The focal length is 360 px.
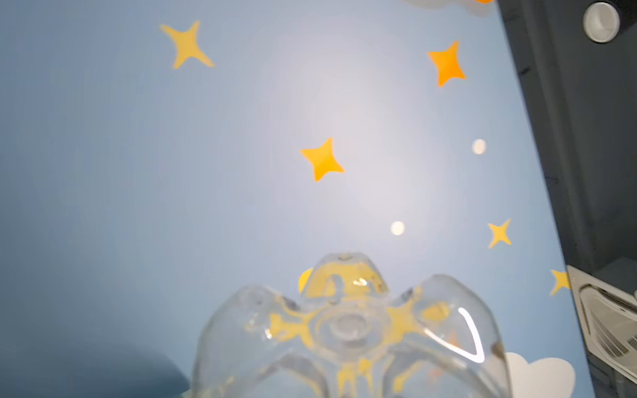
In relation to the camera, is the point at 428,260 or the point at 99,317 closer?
the point at 99,317

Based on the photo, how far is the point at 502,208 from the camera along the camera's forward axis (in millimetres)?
561

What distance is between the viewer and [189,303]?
508 mm

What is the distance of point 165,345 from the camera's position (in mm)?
514

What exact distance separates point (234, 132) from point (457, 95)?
308 millimetres

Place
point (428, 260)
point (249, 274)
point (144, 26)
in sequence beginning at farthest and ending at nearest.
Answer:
point (428, 260) → point (249, 274) → point (144, 26)

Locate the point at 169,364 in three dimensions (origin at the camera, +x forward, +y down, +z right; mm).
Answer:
(521, 225, -213)

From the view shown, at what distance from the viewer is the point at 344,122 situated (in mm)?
485

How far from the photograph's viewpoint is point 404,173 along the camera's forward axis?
0.517 metres

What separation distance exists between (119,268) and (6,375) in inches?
7.94

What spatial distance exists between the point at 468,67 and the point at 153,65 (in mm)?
397

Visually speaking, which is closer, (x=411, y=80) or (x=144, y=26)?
(x=144, y=26)

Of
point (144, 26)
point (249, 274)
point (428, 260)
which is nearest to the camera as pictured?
point (144, 26)

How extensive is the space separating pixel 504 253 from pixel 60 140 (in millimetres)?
641

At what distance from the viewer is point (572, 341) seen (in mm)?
661

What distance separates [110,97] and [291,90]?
7.89 inches

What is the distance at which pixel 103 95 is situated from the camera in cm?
43.2

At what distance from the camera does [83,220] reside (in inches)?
18.09

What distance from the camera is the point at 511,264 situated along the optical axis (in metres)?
0.591

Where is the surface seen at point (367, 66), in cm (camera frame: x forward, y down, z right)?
(47.4, -15.6, 6.5)

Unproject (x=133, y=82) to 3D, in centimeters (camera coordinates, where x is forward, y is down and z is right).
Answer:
(43.4, -11.7, -20.2)

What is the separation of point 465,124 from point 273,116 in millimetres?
275
